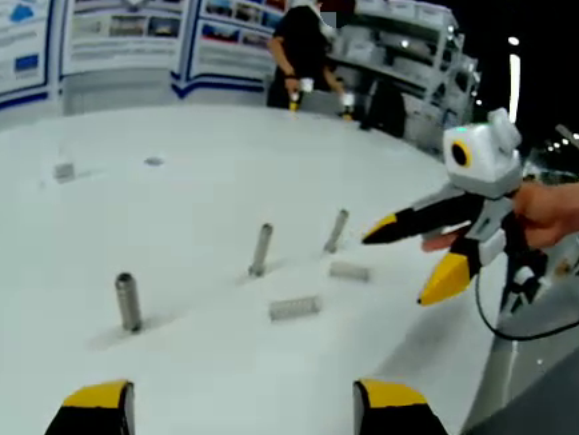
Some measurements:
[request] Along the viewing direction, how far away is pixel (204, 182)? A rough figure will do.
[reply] 18 inches from the camera.
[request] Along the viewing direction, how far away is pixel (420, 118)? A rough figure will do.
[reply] 86 inches from the camera.
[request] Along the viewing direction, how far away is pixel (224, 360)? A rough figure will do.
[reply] 8 inches from the camera.
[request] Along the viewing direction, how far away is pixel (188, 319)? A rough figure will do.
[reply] 9 inches from the camera.
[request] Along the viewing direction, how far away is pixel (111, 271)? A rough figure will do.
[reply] 9 inches from the camera.
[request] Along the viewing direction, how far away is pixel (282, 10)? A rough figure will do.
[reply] 88 inches from the camera.
